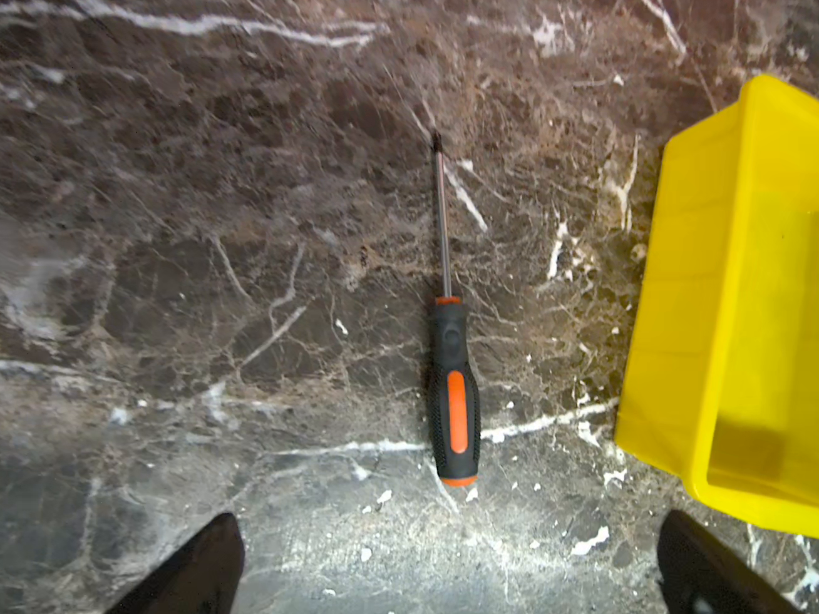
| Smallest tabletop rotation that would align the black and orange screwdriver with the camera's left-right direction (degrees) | 89 |
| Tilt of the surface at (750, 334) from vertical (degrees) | 89 |
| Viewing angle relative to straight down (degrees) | 12 |
